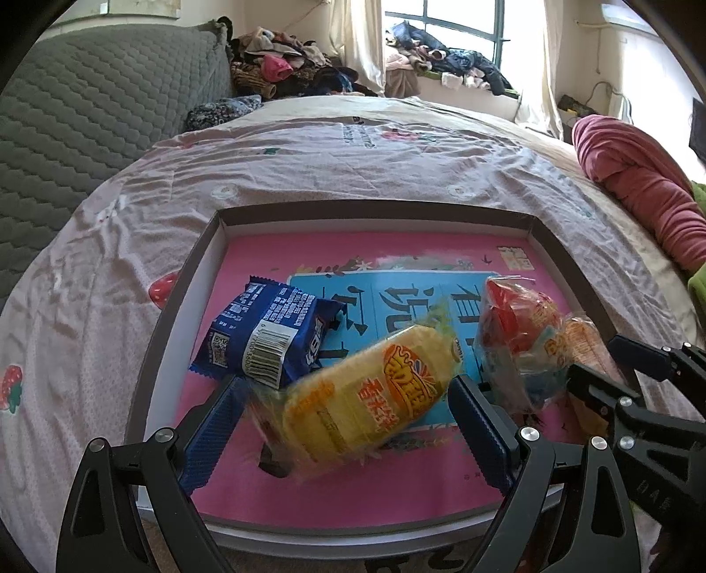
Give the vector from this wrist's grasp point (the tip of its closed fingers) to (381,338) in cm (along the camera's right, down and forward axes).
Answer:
(2.0, -1.3, 3.1)

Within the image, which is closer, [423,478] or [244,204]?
[423,478]

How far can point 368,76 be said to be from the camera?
1529 mm

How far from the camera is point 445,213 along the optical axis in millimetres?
222

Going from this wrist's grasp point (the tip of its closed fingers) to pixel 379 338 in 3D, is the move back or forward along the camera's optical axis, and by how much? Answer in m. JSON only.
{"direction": "forward", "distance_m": 0.031}

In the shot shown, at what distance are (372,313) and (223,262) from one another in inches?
5.00

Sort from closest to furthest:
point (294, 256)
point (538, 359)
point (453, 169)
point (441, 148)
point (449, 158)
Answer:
point (538, 359) < point (294, 256) < point (453, 169) < point (449, 158) < point (441, 148)

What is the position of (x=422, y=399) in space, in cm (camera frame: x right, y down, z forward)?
(3.2, 4.2, 11.1)

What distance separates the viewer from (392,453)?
4.65 inches

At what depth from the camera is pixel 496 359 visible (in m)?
0.122

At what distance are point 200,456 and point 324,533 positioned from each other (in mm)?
71

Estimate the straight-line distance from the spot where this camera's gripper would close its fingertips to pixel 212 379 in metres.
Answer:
0.079

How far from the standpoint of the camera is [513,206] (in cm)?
26.9

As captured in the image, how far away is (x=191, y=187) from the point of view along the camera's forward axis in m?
0.297

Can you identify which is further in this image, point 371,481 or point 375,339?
point 375,339

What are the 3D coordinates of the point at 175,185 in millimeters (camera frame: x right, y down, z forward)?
(-249, -168, 308)

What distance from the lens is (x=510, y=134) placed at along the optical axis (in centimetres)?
72.0

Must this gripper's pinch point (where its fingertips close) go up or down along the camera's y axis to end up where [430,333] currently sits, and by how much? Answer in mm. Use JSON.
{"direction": "up", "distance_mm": 20}

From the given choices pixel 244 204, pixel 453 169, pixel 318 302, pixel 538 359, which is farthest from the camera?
pixel 453 169

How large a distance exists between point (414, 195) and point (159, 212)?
1.002ft

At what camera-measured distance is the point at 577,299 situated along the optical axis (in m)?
0.168

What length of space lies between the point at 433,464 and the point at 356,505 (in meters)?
0.043

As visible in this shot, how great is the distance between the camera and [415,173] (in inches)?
12.01

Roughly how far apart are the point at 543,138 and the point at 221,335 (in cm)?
143.3

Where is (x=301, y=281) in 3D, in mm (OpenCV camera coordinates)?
(-34, -15, 193)

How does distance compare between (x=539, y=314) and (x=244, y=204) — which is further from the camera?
(x=244, y=204)

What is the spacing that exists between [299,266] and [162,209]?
0.225 metres
